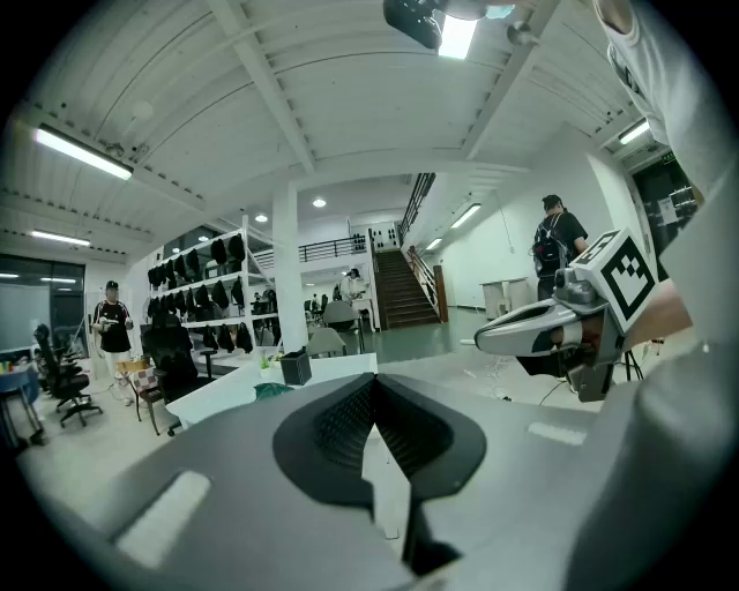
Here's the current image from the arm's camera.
Q1. Please report the distance between the lens and the surface at column 508, row 165. I need it in m. A rough figure will do. Leave out the unit.
A1. 1.7

Q2. Which one is farther, camera-wise: the surface at column 398, row 368 or the surface at column 247, row 395?
A2. surface at column 398, row 368

Q3. Looking at this photo, is the surface at column 243, row 249 farther from the camera than the surface at column 465, row 154? Yes or no?
A3. no

Q4. Camera distance of the surface at column 423, row 147 in m? A rough figure will do. Leave out the unit.
A4. 1.7

Q5. how far apart the surface at column 243, row 249 and the surface at column 508, row 165
I need it in m. A rough figure will do. Leave out the unit.
A5. 3.4

